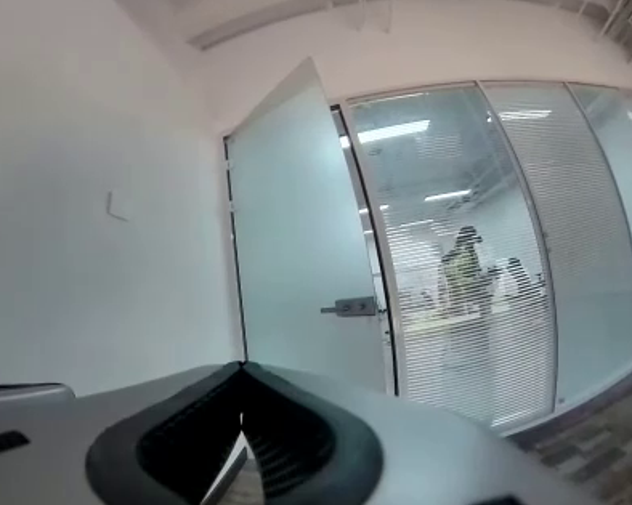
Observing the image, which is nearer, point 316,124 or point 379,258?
point 316,124

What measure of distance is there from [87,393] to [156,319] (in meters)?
0.371

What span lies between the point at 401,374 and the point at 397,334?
0.235 m

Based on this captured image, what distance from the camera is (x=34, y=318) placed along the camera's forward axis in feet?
1.006

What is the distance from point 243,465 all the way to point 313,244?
57.76 inches

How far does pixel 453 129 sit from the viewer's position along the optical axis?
1505mm

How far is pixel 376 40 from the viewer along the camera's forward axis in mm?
1627

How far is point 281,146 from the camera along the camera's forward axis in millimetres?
1260

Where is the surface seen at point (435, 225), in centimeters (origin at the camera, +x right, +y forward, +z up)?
(71.2, 144.0, 15.4)

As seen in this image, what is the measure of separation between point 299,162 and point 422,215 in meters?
0.799

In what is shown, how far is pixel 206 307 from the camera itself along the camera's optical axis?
112.9cm

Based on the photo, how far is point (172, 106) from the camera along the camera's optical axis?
1.028m

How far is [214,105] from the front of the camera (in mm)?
1653

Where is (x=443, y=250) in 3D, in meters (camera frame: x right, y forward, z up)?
(0.748, 1.420, 0.005)

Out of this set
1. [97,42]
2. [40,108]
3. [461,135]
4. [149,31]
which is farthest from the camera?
[461,135]

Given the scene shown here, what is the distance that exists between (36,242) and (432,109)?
2139 mm

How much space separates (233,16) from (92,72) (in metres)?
1.667

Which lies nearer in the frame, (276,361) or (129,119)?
(129,119)

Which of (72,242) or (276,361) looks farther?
(276,361)

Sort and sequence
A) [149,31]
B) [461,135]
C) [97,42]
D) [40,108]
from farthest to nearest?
[461,135] → [149,31] → [97,42] → [40,108]

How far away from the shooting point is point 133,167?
718mm

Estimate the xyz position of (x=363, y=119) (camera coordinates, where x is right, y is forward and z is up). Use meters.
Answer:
(0.357, 1.562, 0.891)

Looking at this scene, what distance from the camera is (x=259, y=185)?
1.379m
